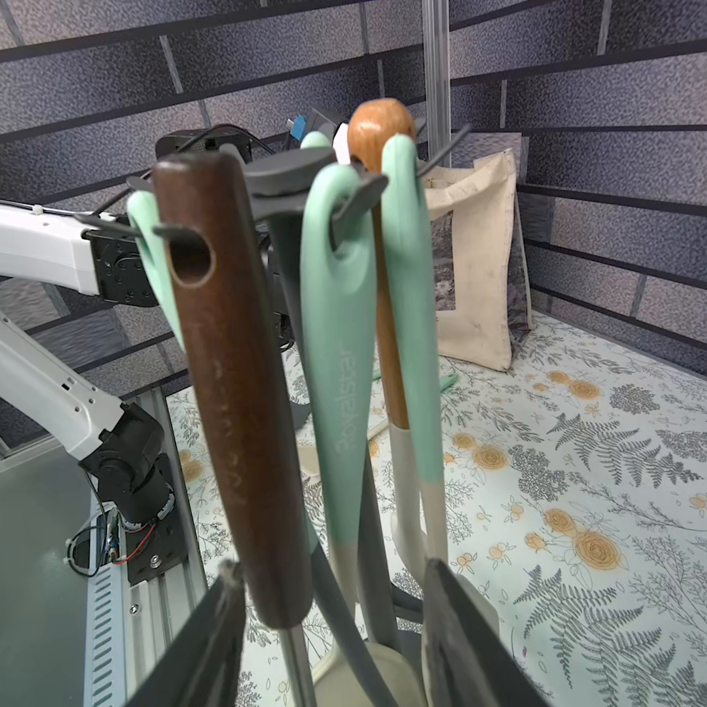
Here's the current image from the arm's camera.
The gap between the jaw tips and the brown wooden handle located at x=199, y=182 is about 9 centimetres.
